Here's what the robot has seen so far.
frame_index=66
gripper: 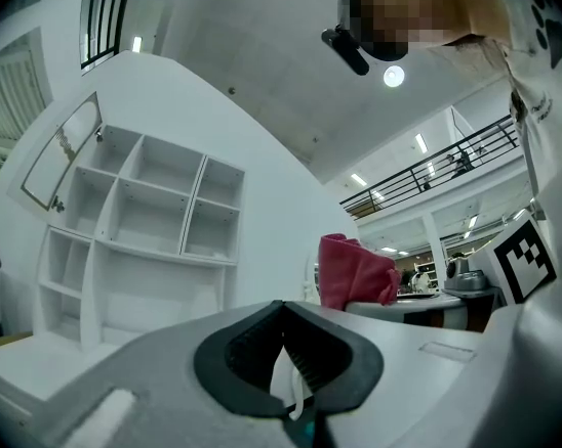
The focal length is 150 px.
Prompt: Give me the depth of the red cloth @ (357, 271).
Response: Around 0.14 m.

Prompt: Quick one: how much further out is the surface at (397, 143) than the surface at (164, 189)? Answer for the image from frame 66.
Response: by 3.28 m

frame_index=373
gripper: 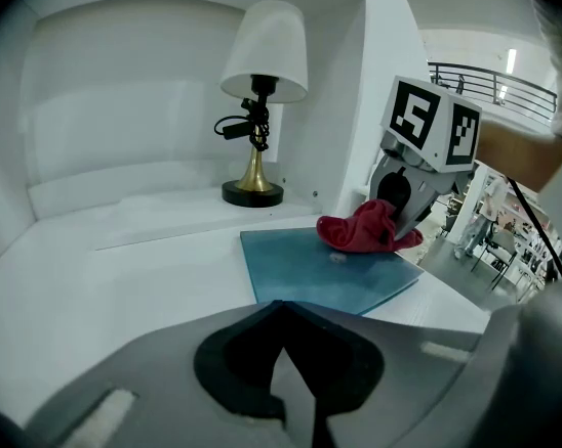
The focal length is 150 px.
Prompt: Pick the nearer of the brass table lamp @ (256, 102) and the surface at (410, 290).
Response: It looks like the surface at (410, 290) is nearer.

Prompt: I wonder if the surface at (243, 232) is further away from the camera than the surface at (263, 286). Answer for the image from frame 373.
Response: yep

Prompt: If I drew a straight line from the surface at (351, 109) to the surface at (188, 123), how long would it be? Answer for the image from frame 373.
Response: roughly 0.35 m

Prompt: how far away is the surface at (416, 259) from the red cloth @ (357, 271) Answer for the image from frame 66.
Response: It's about 7.70 m.

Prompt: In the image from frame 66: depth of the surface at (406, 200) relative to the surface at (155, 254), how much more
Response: 2.45 m behind.

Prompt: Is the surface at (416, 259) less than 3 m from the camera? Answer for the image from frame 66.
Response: nope

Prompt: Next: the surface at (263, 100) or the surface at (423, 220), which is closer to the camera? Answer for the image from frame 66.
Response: It's the surface at (423, 220).

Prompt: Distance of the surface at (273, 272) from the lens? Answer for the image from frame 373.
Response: The depth is 0.14 m.

